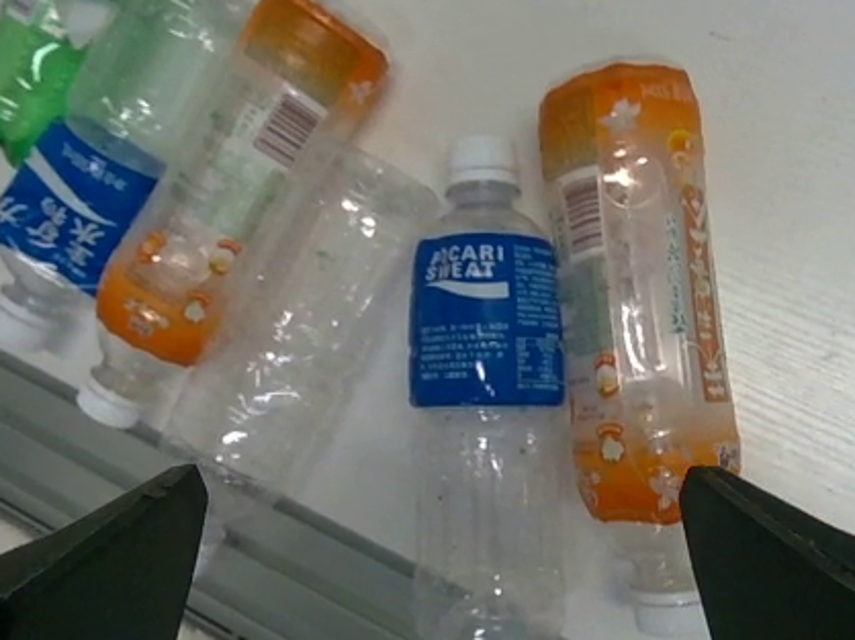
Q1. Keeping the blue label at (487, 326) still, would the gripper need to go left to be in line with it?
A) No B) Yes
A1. A

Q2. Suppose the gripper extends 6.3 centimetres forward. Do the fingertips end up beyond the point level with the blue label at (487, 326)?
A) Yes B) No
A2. B

